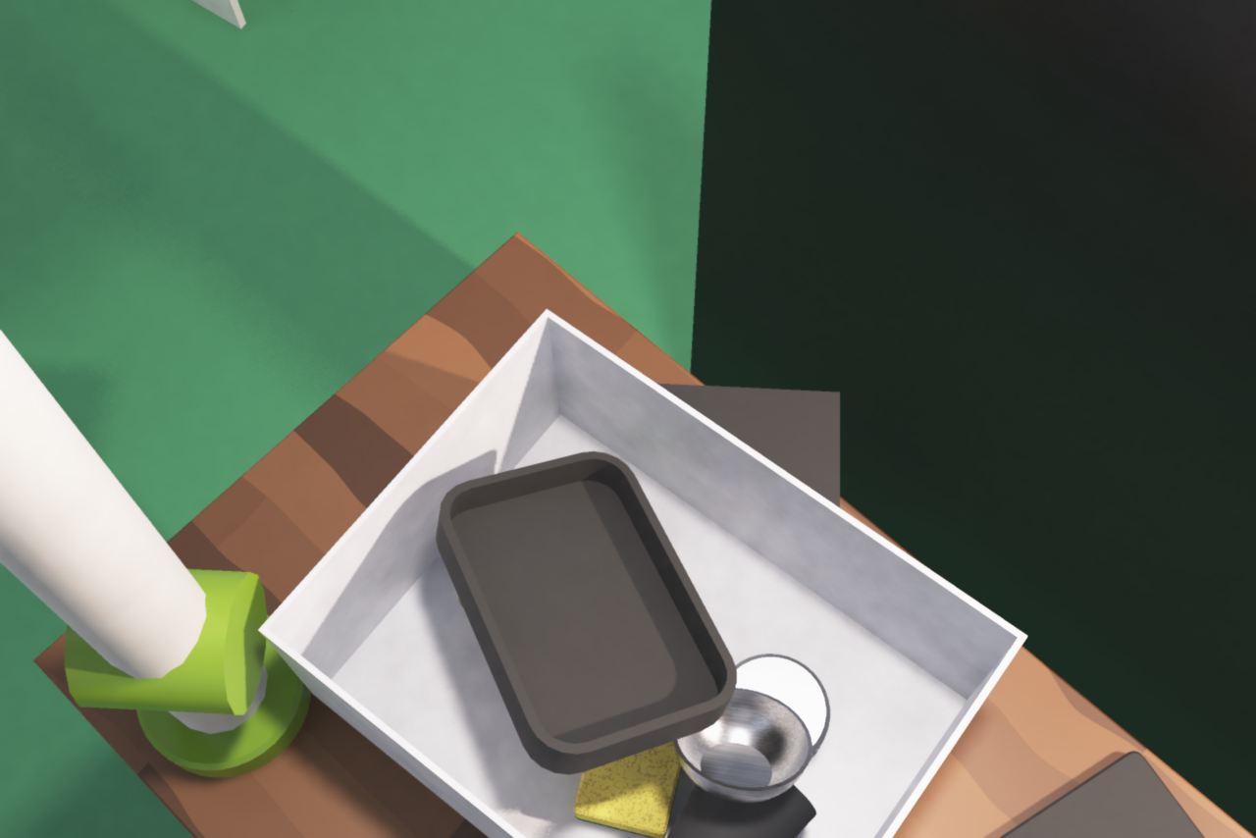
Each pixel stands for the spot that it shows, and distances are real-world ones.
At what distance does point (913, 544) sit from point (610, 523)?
34.05 inches

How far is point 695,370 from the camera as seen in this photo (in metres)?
1.95

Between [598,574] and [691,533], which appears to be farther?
[691,533]

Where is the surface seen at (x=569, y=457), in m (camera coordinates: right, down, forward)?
(-0.042, 0.028, 1.045)

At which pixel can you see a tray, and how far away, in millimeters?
(583, 611), 998 millimeters

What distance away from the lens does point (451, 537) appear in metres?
0.98

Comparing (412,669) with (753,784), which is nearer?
(753,784)

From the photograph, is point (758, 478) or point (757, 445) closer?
point (758, 478)

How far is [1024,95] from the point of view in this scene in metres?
1.08

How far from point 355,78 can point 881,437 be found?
1.24 meters

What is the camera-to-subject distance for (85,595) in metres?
0.79

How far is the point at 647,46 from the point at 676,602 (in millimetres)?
1649

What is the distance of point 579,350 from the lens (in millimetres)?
1054

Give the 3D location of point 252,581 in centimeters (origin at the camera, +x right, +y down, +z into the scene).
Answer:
(-25.1, 10.9, 96.9)

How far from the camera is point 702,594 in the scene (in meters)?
1.13

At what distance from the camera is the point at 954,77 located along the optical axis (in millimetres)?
1124

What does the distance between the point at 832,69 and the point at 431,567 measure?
537mm

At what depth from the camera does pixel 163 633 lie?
87.3cm
